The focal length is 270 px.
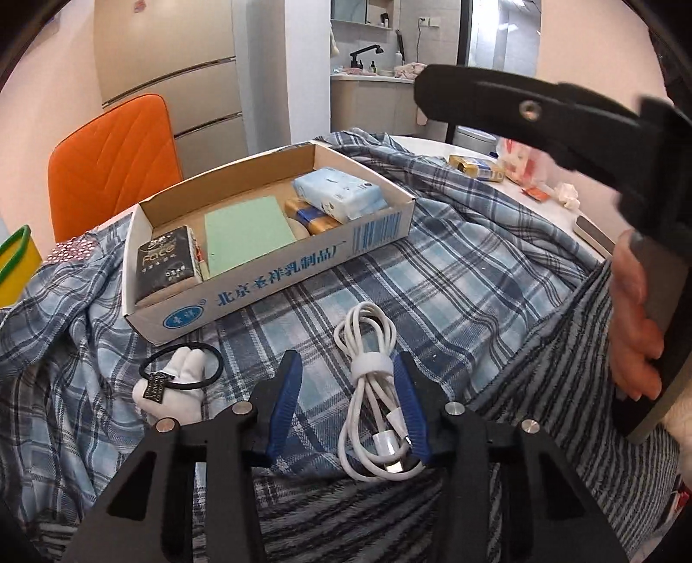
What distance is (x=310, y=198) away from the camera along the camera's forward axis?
224 millimetres

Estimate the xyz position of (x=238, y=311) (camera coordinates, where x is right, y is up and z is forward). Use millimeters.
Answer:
(-77, -16, 182)

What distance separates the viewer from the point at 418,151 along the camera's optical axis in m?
0.43

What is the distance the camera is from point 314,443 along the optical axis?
4.84 inches

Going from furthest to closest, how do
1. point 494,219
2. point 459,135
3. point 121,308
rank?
point 459,135, point 494,219, point 121,308

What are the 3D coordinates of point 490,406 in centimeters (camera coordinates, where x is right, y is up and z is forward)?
(8.4, -6.8, 12.7)

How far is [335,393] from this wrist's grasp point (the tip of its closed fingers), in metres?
0.03

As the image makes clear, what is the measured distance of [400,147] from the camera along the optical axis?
0.40 meters

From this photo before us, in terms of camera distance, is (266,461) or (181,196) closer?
(266,461)

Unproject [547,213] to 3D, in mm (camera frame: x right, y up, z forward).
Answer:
(311, 116, 308)

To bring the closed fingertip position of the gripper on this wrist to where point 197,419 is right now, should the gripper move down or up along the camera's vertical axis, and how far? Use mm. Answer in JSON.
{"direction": "down", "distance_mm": 34}

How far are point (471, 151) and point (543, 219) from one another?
0.33 metres

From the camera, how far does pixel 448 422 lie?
6.8cm

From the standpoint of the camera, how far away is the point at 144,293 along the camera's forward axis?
0.433 feet

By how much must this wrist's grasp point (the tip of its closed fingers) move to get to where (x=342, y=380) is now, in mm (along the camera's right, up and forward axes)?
(-1, -18, 19)

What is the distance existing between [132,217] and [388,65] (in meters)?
2.08

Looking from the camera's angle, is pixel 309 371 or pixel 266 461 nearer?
pixel 266 461

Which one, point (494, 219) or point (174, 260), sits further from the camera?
point (494, 219)

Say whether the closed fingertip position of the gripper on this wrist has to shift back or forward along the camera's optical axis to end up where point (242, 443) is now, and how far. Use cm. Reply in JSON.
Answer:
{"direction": "back", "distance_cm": 7.1}

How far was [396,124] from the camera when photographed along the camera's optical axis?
4.704ft

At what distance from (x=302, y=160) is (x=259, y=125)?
129.7cm

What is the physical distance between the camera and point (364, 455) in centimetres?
10.4

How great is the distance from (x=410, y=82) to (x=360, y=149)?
1483mm

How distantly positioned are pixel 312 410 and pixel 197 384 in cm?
6.5

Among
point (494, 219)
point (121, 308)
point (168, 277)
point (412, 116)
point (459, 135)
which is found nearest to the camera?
point (168, 277)

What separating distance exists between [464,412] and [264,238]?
0.18 meters

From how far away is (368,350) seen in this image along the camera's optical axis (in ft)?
0.53
